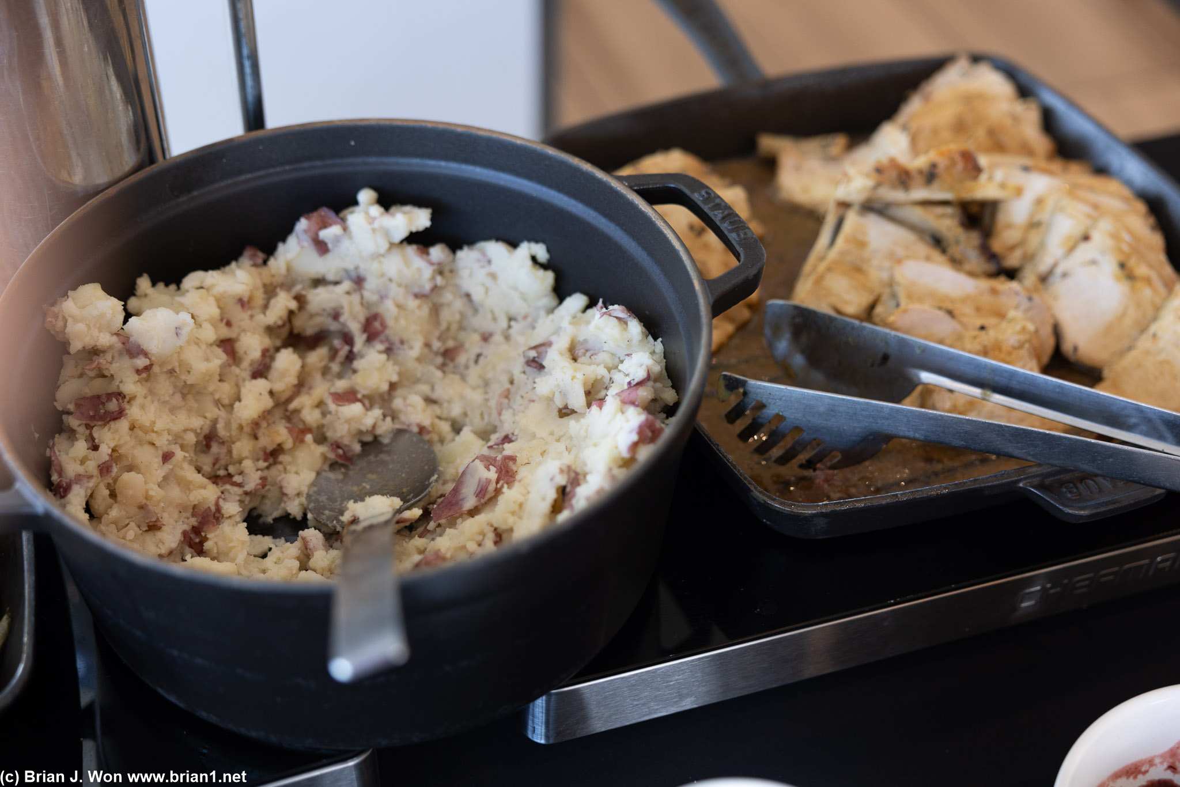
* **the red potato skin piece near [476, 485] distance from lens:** 47 cm
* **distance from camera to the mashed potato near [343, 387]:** 54 cm
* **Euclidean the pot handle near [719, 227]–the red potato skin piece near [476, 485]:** 13 cm
